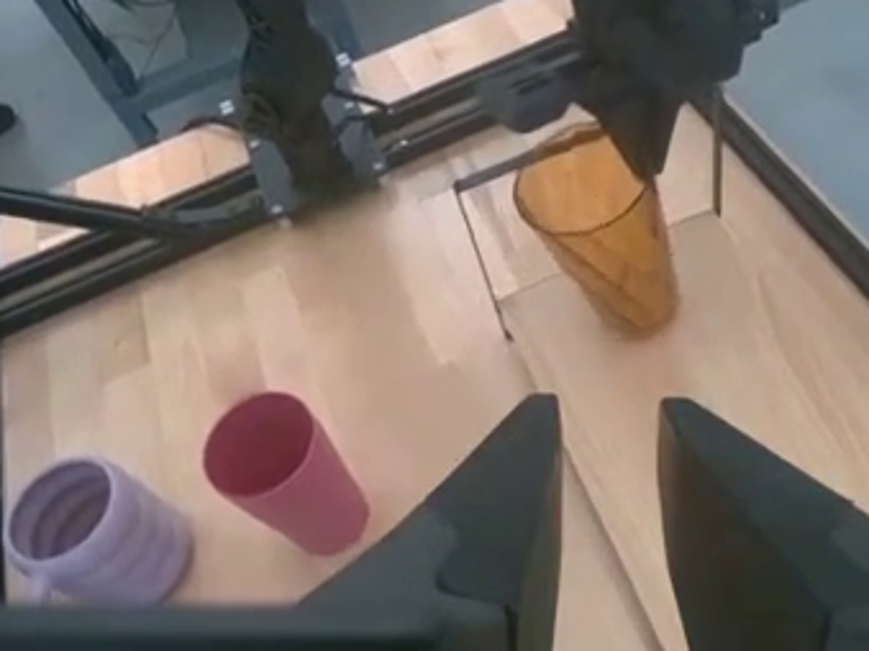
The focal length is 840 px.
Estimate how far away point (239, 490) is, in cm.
54.6
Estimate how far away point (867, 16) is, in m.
2.081
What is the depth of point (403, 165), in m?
0.856
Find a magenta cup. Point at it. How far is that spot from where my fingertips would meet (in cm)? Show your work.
Where the fingertips would meet: pixel (622, 451), depth ≈ 10.9 cm
Magenta cup: pixel (280, 498), depth ≈ 51.4 cm
Ahead = object depth - fingertip depth = 51.4 - 10.9 = 40.5 cm
Right of the fingertips ≈ -17.1 cm
Down from the fingertips ≈ 9.8 cm
Total distance = √(ahead² + right² + down²) = √(40.5² + (-17.1)² + 9.8²) = 45.0 cm
